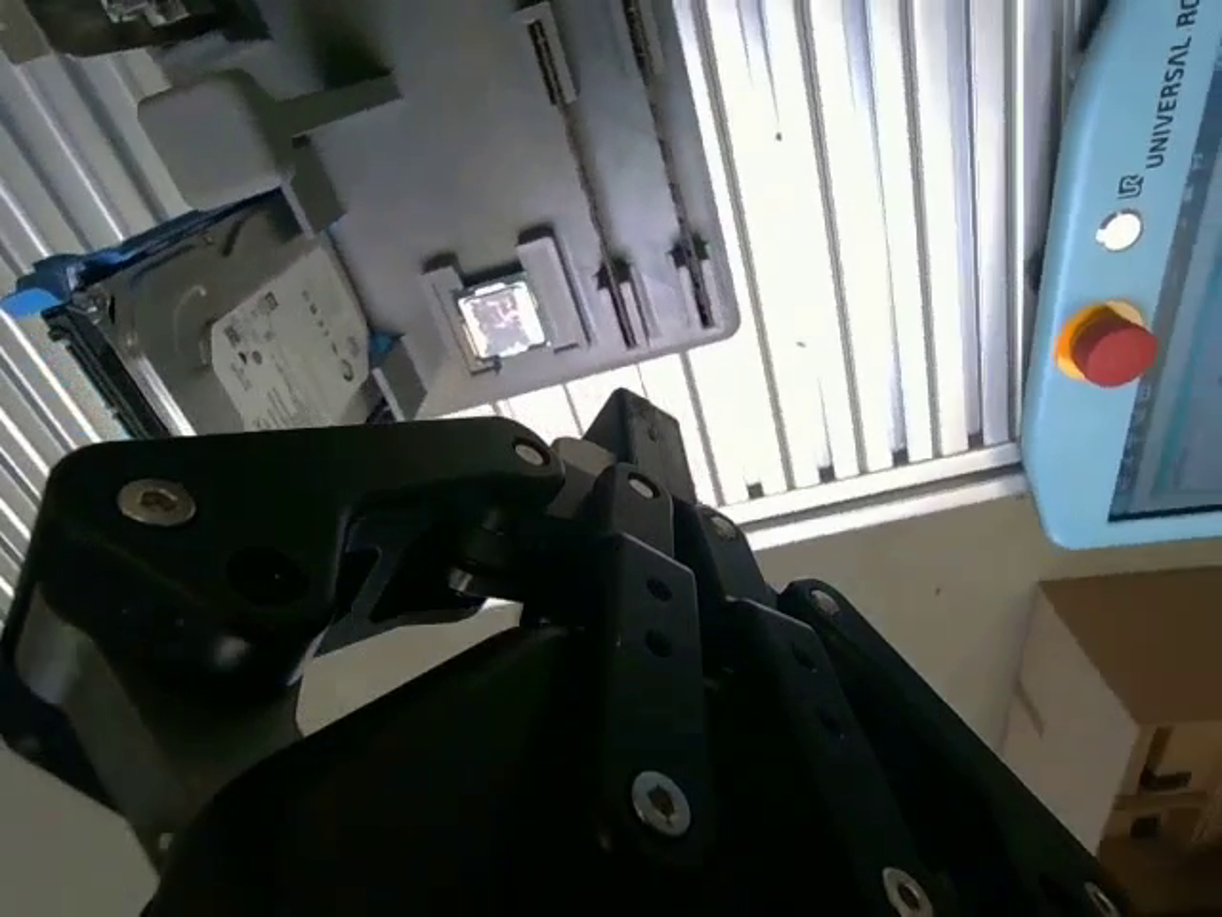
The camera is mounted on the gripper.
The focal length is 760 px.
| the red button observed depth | 12.5 inches. |
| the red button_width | 1.3 inches. |
